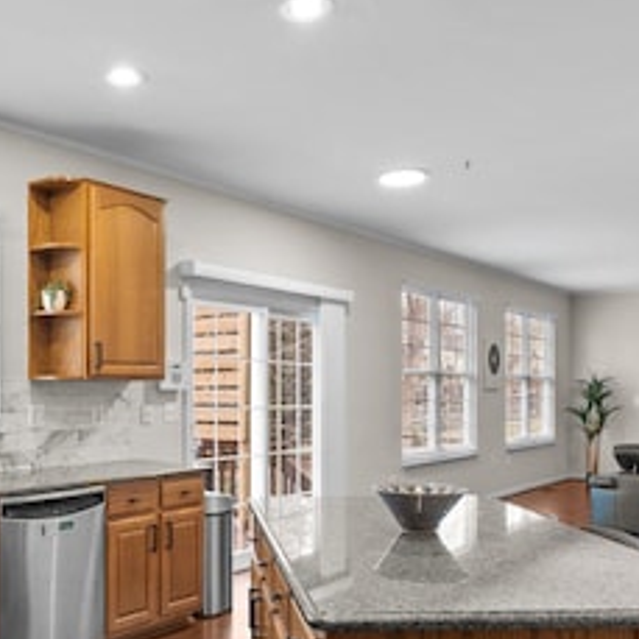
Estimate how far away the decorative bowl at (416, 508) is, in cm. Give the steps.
Edges: (377, 495), (466, 495)
Actual size: about 24.0 cm
Size in pixels = 466 - 377 = 89 px
Focal length: about 850 px
Distance = focal length * actual size / size in pixels = 850 * 24.0 / 89 = 229.2 cm
